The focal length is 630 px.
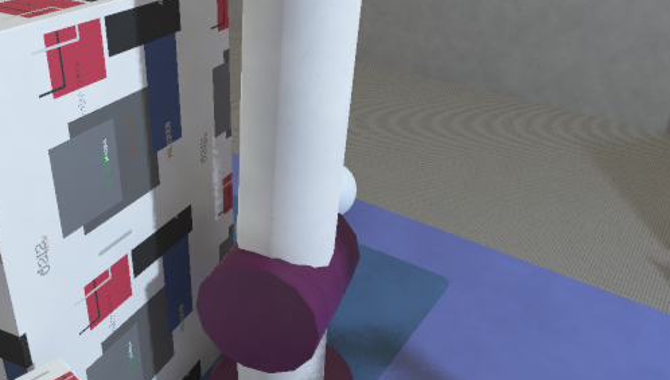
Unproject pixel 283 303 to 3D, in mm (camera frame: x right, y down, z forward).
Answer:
(-31, 67, 380)

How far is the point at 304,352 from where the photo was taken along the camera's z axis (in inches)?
15.48

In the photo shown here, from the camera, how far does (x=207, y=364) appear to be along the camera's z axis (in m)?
0.523

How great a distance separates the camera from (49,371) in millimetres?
317

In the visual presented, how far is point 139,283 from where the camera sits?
1.329 feet

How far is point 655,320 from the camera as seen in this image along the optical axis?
0.609 m

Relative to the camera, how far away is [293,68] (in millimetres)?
324

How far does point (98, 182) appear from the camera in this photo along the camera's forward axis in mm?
346

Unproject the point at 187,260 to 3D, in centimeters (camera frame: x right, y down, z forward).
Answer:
(-10.4, 4.9, 45.3)

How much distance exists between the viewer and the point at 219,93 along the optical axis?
0.438 m

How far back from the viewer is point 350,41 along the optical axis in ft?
1.091

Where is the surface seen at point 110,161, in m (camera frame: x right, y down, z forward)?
(-0.123, -0.016, 0.351)
